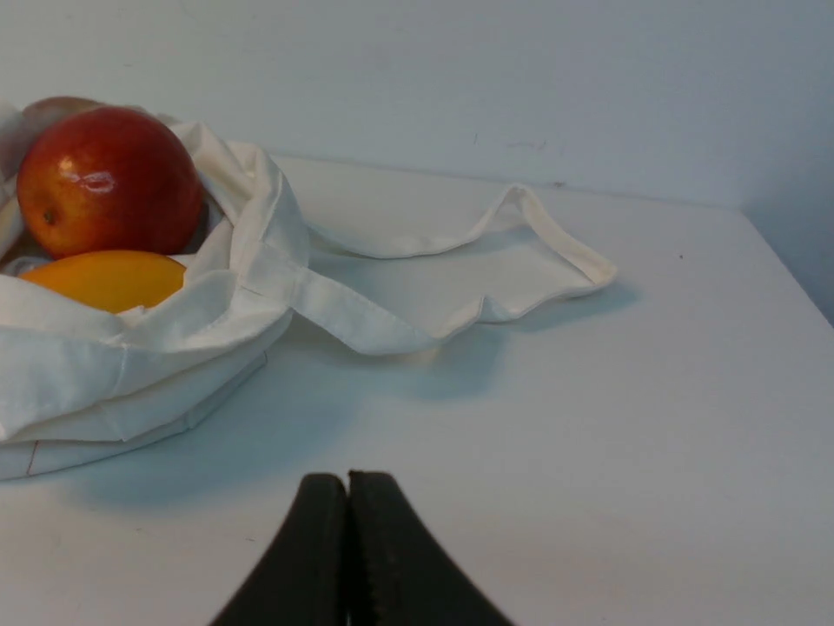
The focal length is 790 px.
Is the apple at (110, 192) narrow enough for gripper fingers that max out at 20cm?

Yes.

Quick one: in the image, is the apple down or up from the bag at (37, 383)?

Up.

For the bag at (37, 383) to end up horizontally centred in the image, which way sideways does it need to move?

Right.

